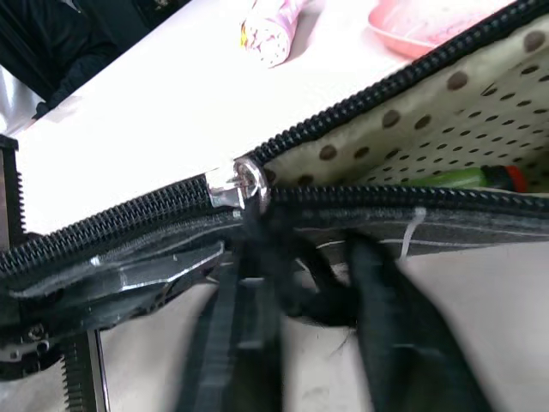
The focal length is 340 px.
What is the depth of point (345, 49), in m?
0.34
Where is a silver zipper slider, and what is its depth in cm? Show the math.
Pixel: (238, 180)
Edge pixels: (209, 197), (267, 181)
Apparent span = sqrt((267 - 209)^2 + (197 - 181)^2) = 60 px
Physical span: about 1.2 cm
Depth = focal length * physical span / apparent span = 340 * 1.2 / 60 = 6.8 cm
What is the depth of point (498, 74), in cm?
7.4
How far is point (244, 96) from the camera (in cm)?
35.4
